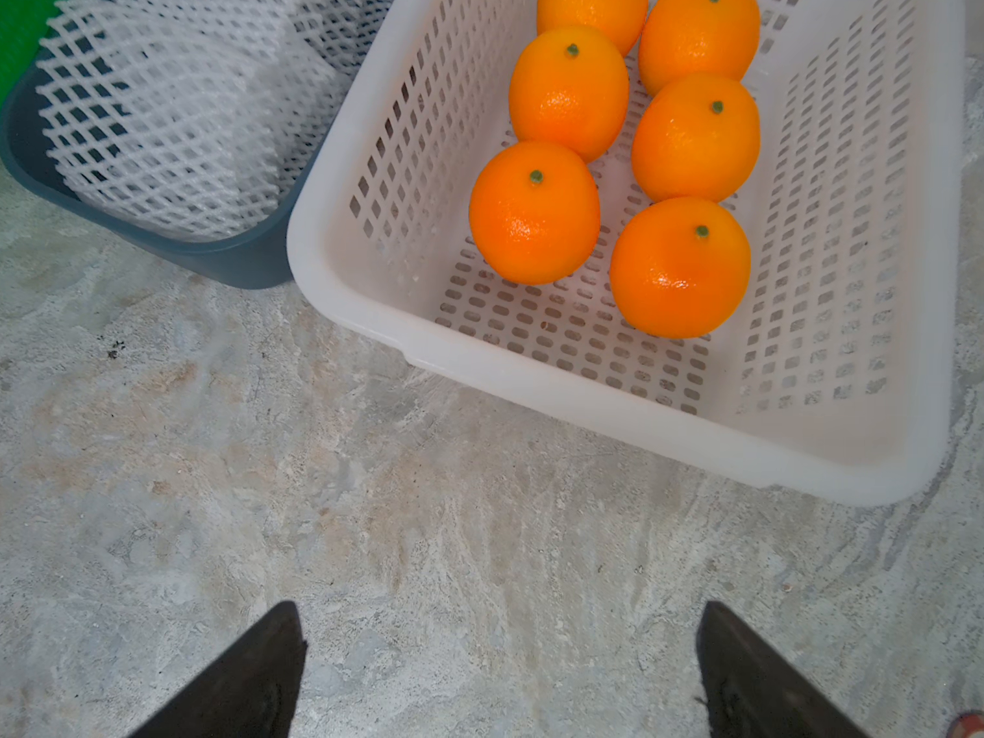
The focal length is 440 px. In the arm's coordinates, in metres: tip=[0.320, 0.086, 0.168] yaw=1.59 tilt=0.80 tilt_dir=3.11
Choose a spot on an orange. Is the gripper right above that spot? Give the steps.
Orange: at (683, 246)
Spot straight below the gripper: (479, 570)
Gap right in the image ≈ 0.104 m
Gap up in the image ≈ 0.152 m
Image right, in the arm's axes = (cos(yaw), sin(yaw)) = (cos(1.59), sin(1.59)) = (-0.019, 1.000)
Image up, in the arm's axes = (-sin(yaw), cos(yaw)) = (-1.000, -0.019)
Move = gap right × image right + gap up × image up = 0.104 × (-0.019, 1.000) + 0.152 × (-1.000, -0.019) = (-0.154, 0.101) m
New position = tip + move = (0.320, 0.086) + (-0.154, 0.101) = (0.166, 0.187) m
Length of the move = √((-0.154)² + 0.101²) = 0.184 m
Lined up (within 0.02 m)? 0.184 ≥ 0.02, so no
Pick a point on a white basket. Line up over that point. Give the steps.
White basket: at (804, 401)
Spot straight below the gripper: (479, 570)
Gap right in the image ≈ 0.160 m
Gap up in the image ≈ 0.077 m
Image right, in the arm's axes = (cos(yaw), sin(yaw)) = (cos(1.59), sin(1.59)) = (-0.019, 1.000)
Image up, in the arm's axes = (-sin(yaw), cos(yaw)) = (-1.000, -0.019)
Move = gap right × image right + gap up × image up = 0.160 × (-0.019, 1.000) + 0.077 × (-1.000, -0.019) = (-0.080, 0.159) m
New position = tip + move = (0.320, 0.086) + (-0.080, 0.159) = (0.240, 0.245) m
Length of the move = √((-0.080)² + 0.159²) = 0.178 m
Lined up already (within 0.02 m)? 0.178 ≥ 0.02, so no
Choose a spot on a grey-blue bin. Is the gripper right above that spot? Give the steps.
Grey-blue bin: at (246, 260)
Spot straight below the gripper: (479, 570)
Gap right in the image ≈ -0.129 m
Gap up in the image ≈ 0.145 m
Image right, in the arm's axes = (cos(yaw), sin(yaw)) = (cos(1.59), sin(1.59)) = (-0.019, 1.000)
Image up, in the arm's axes = (-sin(yaw), cos(yaw)) = (-1.000, -0.019)
Move = gap right × image right + gap up × image up = -0.129 × (-0.019, 1.000) + 0.145 × (-1.000, -0.019) = (-0.143, -0.132) m
New position = tip + move = (0.320, 0.086) + (-0.143, -0.132) = (0.177, -0.046) m
Length of the move = √((-0.143)² + (-0.132)²) = 0.195 m
Lined up (within 0.02 m)? 0.195 ≥ 0.02, so no
